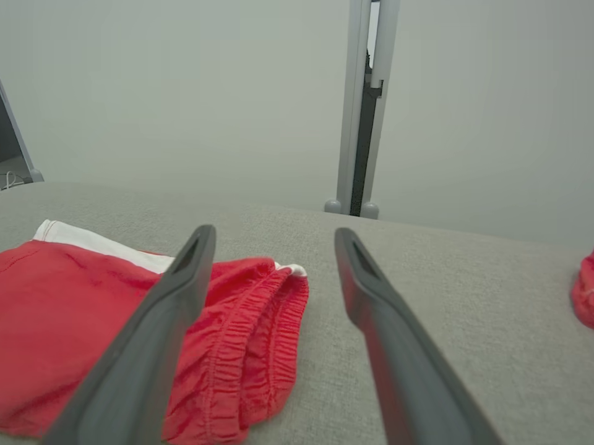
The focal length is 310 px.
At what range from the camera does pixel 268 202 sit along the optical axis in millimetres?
762

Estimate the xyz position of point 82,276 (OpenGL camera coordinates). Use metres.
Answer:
(-0.183, -0.046, -0.246)

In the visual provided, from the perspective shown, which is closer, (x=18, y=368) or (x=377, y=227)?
(x=18, y=368)

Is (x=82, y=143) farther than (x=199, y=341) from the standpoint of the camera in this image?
Yes

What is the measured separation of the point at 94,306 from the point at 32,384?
0.240 feet

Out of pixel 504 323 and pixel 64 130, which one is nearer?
pixel 504 323

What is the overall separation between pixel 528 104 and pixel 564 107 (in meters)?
0.06

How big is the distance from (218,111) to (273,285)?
0.60m

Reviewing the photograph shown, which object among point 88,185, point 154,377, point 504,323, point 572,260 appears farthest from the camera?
point 88,185

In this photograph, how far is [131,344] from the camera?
0.201 feet

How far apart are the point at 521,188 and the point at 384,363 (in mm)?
689

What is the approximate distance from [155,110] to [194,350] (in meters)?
0.73

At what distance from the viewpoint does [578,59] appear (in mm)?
489

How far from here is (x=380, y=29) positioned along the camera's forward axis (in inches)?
21.48

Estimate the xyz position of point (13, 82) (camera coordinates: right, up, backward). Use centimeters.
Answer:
(-82.7, 41.0, -79.8)

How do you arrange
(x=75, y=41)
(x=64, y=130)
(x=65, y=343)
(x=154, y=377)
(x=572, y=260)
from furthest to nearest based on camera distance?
(x=64, y=130) → (x=75, y=41) → (x=572, y=260) → (x=65, y=343) → (x=154, y=377)

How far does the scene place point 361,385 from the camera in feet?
0.62

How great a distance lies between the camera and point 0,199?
0.44m

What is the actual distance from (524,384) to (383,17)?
579 millimetres

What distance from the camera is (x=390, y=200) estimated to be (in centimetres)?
69.2

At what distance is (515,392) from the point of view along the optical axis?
191 millimetres

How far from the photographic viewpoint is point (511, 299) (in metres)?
0.26

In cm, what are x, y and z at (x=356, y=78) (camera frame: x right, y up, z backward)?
(11.5, 28.0, -58.8)
